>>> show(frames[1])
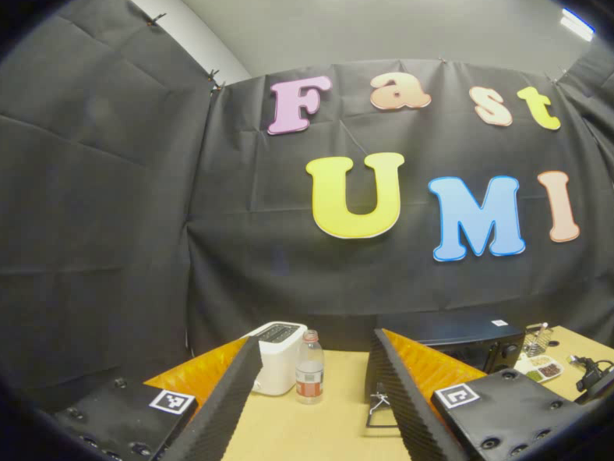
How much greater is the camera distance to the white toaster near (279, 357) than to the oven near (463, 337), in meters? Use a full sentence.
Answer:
The depth of the white toaster near (279, 357) minus the depth of the oven near (463, 337) comes out to 0.092 metres.
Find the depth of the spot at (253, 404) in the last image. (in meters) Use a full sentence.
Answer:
Looking through the camera, the spot at (253, 404) in the last image is about 0.460 metres away.
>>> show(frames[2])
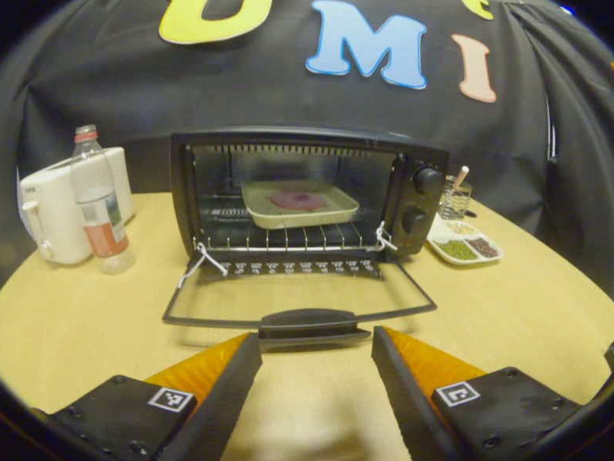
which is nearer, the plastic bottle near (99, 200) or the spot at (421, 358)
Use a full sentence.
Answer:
Of the plastic bottle near (99, 200) and the spot at (421, 358), the one in front from the camera's view is the spot at (421, 358).
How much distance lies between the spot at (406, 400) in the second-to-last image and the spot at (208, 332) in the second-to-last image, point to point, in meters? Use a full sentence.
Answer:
The segment joining the spot at (406, 400) in the second-to-last image and the spot at (208, 332) in the second-to-last image has a length of 1.054 metres.
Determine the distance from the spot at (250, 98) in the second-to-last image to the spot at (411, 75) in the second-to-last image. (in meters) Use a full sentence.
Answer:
Between the spot at (250, 98) in the second-to-last image and the spot at (411, 75) in the second-to-last image, the distance is 0.810 metres.
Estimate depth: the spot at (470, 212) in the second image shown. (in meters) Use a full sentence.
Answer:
The photo places the spot at (470, 212) in the second image shown at a depth of 0.598 metres.
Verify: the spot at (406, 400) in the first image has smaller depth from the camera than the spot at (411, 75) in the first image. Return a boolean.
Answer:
true
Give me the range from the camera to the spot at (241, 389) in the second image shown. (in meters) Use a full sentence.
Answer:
The depth of the spot at (241, 389) in the second image shown is 0.100 metres.
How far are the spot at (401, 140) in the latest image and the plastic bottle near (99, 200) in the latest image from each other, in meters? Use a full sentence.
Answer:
The distance of the spot at (401, 140) in the latest image from the plastic bottle near (99, 200) in the latest image is about 0.405 metres.
